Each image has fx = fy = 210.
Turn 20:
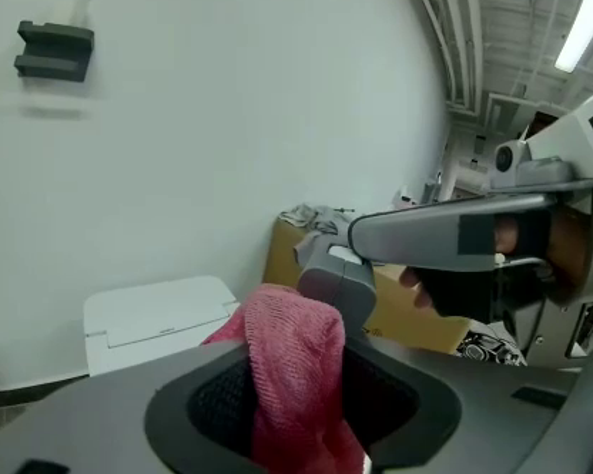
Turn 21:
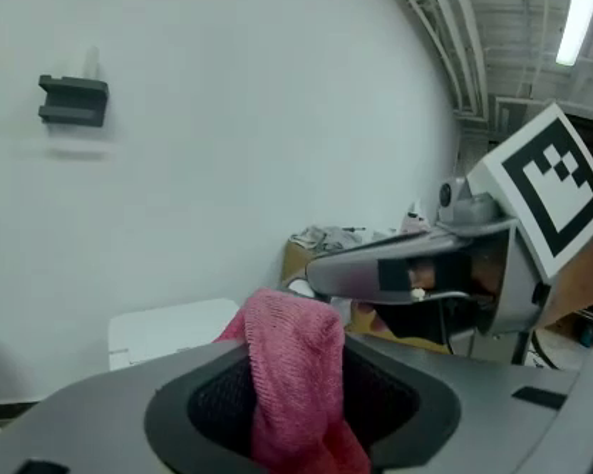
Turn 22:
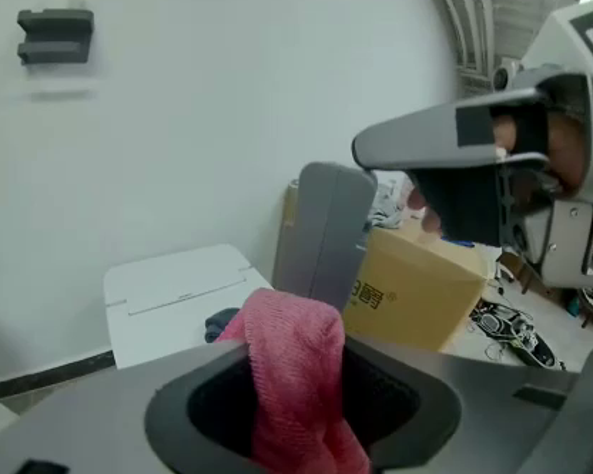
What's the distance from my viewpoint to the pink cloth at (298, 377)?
Roughly 8.3 cm

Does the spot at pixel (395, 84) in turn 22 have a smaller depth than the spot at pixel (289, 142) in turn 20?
No

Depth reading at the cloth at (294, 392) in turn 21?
Roughly 8.6 cm

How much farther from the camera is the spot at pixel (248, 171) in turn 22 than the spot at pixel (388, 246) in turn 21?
64.3 cm

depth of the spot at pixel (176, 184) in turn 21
Roughly 59.8 cm

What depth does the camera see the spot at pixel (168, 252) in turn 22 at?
Roughly 66.0 cm

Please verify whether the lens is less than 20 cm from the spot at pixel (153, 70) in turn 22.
No

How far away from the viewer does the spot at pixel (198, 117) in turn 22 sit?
Roughly 55.3 cm

